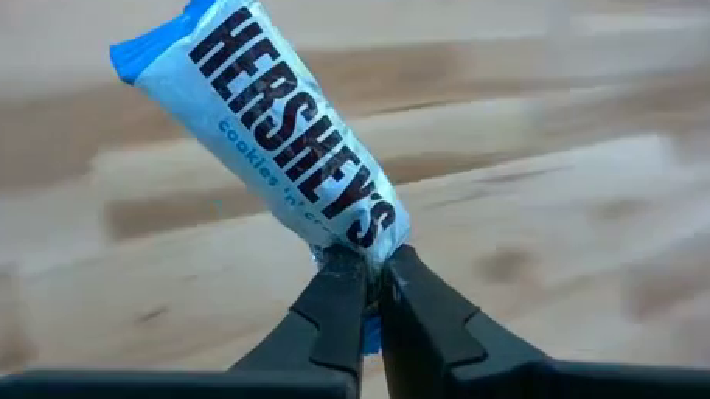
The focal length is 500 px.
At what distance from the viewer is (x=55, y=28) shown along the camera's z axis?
23.0 cm

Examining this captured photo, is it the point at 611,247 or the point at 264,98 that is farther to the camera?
the point at 611,247

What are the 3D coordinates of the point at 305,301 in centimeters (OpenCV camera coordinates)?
(-0.8, 1.6, 7.8)

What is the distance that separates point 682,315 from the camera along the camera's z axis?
0.397m

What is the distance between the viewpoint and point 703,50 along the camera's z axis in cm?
46.5

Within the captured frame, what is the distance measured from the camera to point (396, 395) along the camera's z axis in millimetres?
86

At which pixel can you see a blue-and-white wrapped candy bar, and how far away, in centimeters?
[275,112], 9.8 centimeters

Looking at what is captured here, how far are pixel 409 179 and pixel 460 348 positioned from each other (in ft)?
0.799

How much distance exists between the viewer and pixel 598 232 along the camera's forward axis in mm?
371

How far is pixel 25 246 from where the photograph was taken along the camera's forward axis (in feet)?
0.698

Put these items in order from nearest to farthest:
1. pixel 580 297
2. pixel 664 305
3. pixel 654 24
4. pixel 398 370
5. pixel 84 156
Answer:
pixel 398 370
pixel 84 156
pixel 580 297
pixel 664 305
pixel 654 24

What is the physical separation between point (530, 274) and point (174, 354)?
0.226m

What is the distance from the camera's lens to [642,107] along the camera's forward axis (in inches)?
16.34

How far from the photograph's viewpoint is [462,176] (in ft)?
1.065

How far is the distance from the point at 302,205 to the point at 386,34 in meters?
0.238

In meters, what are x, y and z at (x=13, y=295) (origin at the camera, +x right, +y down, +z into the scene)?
(-0.148, 0.042, 0.208)

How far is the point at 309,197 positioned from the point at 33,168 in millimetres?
180

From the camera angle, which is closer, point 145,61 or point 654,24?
point 145,61
